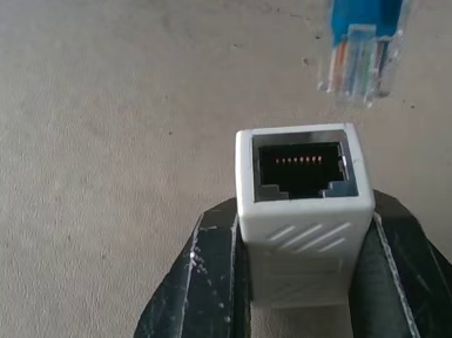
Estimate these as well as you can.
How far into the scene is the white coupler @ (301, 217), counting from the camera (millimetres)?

Roughly 69 millimetres.

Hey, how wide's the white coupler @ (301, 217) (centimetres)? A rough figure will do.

Roughly 2 centimetres.

